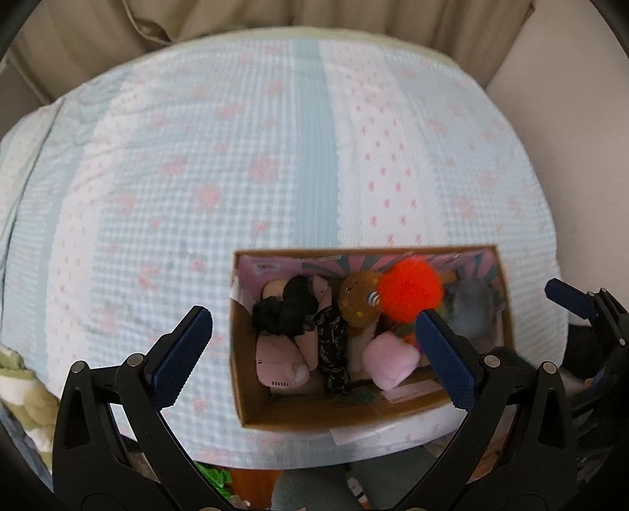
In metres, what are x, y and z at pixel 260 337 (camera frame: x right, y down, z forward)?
(-0.061, 0.106, 0.262)

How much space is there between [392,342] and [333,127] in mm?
383

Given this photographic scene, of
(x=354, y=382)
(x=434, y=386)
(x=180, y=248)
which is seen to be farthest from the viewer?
(x=180, y=248)

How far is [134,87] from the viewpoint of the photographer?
1.416 feet

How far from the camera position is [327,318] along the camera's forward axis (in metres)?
0.270

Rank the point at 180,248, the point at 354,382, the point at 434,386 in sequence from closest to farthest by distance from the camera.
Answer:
the point at 434,386
the point at 354,382
the point at 180,248

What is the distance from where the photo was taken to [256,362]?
0.245 m

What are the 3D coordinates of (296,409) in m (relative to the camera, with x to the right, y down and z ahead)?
(-0.018, 0.179, 0.219)

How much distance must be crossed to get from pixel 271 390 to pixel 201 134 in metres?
0.446

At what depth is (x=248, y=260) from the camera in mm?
242

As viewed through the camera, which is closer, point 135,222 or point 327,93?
point 135,222

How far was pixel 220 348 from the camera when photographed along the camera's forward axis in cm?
28.8

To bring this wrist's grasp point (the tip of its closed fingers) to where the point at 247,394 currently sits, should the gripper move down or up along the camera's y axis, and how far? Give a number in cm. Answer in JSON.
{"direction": "down", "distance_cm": 10.7}

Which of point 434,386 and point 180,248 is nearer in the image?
point 434,386

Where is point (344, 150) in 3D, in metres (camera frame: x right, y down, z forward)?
(0.058, -0.170, 0.410)

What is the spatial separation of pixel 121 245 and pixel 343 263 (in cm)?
36.5

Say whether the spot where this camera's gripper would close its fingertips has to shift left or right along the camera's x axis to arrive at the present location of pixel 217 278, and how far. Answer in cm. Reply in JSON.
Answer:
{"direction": "left", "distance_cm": 13.3}

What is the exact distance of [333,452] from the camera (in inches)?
9.85

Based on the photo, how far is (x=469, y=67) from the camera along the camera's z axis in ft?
1.936

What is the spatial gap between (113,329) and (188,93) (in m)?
0.512

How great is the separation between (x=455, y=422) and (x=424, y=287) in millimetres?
276

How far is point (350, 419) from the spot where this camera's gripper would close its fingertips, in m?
0.143

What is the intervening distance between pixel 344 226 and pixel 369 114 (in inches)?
10.55

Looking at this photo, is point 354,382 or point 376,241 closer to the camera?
point 354,382

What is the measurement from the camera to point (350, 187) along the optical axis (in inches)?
15.28

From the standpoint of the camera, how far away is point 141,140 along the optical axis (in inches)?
15.04

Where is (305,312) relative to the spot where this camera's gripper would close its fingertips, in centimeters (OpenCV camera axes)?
(-0.8, 4.2, 14.0)
